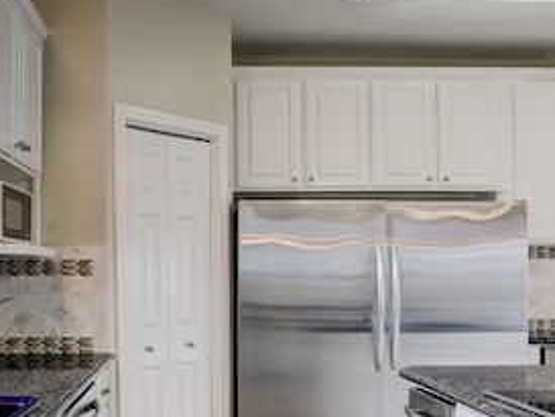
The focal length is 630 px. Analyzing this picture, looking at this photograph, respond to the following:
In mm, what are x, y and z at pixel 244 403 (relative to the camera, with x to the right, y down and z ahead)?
(-178, 1047, 3260)

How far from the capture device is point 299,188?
12.3 ft

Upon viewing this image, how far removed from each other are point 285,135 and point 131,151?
1.08 metres

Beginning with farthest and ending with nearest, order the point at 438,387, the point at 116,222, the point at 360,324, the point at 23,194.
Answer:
the point at 360,324 > the point at 116,222 > the point at 23,194 > the point at 438,387

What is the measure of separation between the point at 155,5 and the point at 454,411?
7.76 ft

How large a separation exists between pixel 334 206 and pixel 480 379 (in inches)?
58.2

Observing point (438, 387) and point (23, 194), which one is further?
point (23, 194)

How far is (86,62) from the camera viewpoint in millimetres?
2904

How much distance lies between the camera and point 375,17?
3.72 metres

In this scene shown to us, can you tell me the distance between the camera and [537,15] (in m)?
3.75

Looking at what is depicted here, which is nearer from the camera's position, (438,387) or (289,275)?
(438,387)

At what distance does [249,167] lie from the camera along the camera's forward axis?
369cm

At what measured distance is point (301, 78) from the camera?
381 cm

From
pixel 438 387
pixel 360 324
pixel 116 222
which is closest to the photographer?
pixel 438 387

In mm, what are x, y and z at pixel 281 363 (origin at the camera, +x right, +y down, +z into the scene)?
(15, 827, 3285)

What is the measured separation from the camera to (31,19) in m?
2.56

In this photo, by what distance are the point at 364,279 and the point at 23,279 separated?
1.74 metres

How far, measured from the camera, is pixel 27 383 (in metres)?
1.97

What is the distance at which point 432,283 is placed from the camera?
135 inches

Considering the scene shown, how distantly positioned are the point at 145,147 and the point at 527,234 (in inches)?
86.5

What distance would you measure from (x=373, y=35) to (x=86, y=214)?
214cm

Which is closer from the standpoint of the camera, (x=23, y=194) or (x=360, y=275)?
(x=23, y=194)

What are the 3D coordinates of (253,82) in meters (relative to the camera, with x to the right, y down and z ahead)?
(-0.16, -0.72, 3.75)
